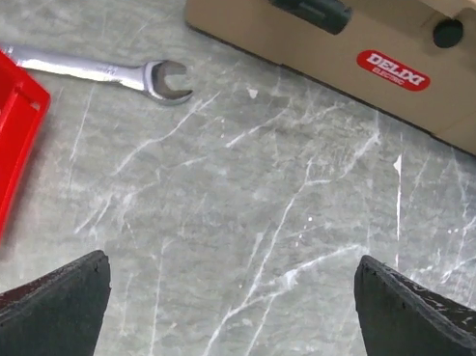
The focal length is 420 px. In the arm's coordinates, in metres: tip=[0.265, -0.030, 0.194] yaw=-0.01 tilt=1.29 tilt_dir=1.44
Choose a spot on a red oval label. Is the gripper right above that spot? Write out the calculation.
Red oval label: pixel (381, 65)
Spot straight below the gripper: (144, 320)
Offset right in the image ≈ 0.185 m
Offset up in the image ≈ 0.237 m
Image right, in the arm's axes = (cos(yaw), sin(yaw)) = (cos(-0.01), sin(-0.01)) = (1.000, -0.010)
Image up, in the arm's axes = (-sin(yaw), cos(yaw)) = (0.010, 1.000)
Move = offset right × image right + offset up × image up = 0.185 × (1.000, -0.010) + 0.237 × (0.010, 1.000) = (0.187, 0.235) m
New position = tip + move = (0.265, -0.030) + (0.187, 0.235) = (0.452, 0.205) m
Distance to move = √(0.187² + 0.235²) = 0.300 m
Lined up (within 0.02 m)? 0.300 ≥ 0.02, so no
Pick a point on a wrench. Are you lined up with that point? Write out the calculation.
Wrench: pixel (140, 78)
Spot straight below the gripper: (144, 320)
Offset right in the image ≈ -0.026 m
Offset up in the image ≈ 0.204 m
Image right, in the arm's axes = (cos(yaw), sin(yaw)) = (cos(-0.01), sin(-0.01)) = (1.000, -0.010)
Image up, in the arm's axes = (-sin(yaw), cos(yaw)) = (0.010, 1.000)
Move = offset right × image right + offset up × image up = -0.026 × (1.000, -0.010) + 0.204 × (0.010, 1.000) = (-0.024, 0.204) m
New position = tip + move = (0.265, -0.030) + (-0.024, 0.204) = (0.241, 0.174) m
Distance to move = √((-0.024)² + 0.204²) = 0.205 m
Lined up (within 0.02 m)? 0.205 ≥ 0.02, so no
